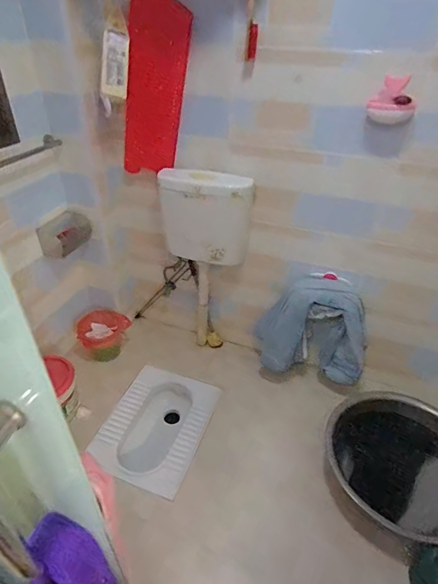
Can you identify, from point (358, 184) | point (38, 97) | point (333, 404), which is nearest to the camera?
point (38, 97)

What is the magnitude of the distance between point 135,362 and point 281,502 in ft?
3.123

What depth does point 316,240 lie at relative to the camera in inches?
64.20

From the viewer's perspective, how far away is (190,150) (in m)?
1.464

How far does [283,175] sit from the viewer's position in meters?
1.502

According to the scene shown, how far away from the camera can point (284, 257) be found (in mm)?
1728

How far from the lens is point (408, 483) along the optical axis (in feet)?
4.399

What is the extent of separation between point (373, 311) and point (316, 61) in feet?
3.234

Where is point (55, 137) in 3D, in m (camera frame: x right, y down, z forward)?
(-0.620, -0.581, 1.397)

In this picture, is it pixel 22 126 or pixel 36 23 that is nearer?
pixel 36 23

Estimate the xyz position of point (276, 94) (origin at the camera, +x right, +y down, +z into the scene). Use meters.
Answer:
(0.198, -0.688, 1.320)

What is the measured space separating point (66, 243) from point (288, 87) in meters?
1.072

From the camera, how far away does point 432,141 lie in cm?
130.1

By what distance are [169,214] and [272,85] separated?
0.624m

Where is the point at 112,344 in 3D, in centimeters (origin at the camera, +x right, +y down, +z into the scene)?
(-55.0, 27.3, 188.7)

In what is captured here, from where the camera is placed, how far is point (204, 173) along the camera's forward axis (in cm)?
148.7

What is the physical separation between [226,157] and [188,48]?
374 mm

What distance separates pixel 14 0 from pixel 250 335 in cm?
152.7

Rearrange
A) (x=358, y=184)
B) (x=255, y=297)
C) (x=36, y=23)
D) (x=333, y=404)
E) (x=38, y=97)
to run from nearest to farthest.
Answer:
(x=36, y=23)
(x=38, y=97)
(x=358, y=184)
(x=333, y=404)
(x=255, y=297)

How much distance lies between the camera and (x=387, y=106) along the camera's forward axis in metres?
1.170

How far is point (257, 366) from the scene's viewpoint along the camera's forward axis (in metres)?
1.840

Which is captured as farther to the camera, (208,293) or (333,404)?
(208,293)

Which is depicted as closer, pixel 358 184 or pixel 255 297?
pixel 358 184
